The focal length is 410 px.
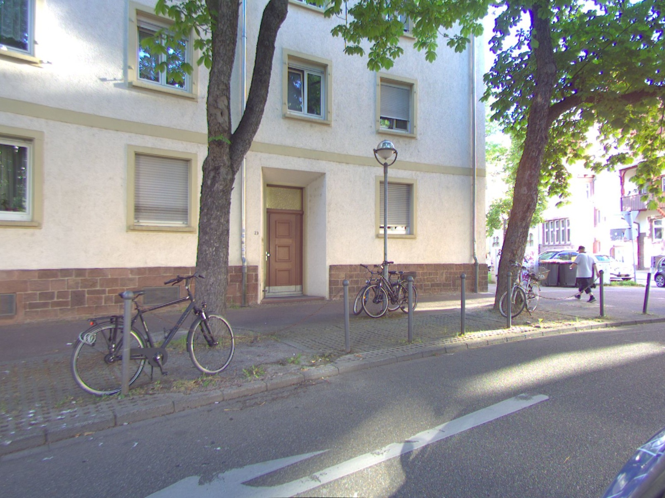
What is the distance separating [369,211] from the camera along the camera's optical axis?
476 inches

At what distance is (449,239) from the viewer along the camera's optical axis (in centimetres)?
1336

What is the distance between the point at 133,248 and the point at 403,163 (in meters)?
7.94

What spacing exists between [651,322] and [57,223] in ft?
40.3

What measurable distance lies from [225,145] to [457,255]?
9511 millimetres

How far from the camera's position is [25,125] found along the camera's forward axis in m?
7.57

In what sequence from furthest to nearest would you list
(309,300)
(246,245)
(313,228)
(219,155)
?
(313,228) → (309,300) → (246,245) → (219,155)

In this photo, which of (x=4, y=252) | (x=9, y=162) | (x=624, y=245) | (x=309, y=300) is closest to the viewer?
(x=4, y=252)

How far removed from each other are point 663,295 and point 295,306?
1230 centimetres

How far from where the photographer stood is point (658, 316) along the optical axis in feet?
30.6

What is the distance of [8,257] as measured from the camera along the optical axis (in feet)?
24.3

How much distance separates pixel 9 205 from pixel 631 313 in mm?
13369

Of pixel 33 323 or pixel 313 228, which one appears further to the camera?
pixel 313 228

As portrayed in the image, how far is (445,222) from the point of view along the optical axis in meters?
13.3

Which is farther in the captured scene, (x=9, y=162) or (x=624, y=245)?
(x=624, y=245)

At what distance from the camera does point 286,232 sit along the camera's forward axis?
11.7 m

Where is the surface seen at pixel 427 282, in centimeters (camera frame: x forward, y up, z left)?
(1292, -102, -293)

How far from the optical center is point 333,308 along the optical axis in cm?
972

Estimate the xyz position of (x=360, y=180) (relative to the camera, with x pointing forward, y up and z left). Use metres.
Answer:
(11.97, 1.91, -0.80)

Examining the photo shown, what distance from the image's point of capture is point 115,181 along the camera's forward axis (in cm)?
855

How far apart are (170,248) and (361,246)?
5.30m

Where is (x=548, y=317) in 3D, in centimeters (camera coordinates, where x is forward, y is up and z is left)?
(884, -138, -454)

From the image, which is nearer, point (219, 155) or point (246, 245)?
point (219, 155)
